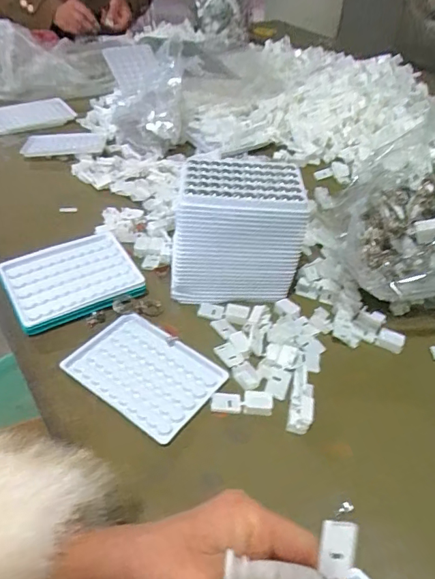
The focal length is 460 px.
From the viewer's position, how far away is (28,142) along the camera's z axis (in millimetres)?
758

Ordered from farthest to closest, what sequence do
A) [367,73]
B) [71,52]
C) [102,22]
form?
[102,22] > [71,52] > [367,73]

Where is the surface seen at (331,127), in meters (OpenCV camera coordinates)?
(0.201, -0.286, 0.817)

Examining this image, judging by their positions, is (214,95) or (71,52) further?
(71,52)

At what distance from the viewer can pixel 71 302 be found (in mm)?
474

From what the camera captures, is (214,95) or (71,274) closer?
(71,274)

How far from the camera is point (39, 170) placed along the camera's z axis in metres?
0.74

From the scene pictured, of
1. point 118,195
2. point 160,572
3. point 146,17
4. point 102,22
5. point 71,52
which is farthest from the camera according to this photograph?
point 146,17

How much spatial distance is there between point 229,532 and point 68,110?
0.81 metres

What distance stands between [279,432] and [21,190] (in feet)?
2.07

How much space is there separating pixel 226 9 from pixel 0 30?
70.4 centimetres

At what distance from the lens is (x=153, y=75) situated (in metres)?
0.77

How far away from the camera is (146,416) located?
15.74 inches

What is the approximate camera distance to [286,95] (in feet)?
2.91

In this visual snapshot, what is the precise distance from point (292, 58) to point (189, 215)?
0.77 metres

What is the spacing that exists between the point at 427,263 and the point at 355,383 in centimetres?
13.9

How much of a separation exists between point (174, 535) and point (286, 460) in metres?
0.18

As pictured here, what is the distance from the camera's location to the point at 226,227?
47.0 cm

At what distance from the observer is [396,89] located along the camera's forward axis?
86.2 cm

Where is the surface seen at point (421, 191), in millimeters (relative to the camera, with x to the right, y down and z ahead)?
(219, -105, 495)

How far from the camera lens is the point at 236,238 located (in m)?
0.48

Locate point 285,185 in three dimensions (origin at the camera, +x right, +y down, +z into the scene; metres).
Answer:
(0.070, -0.108, 0.480)
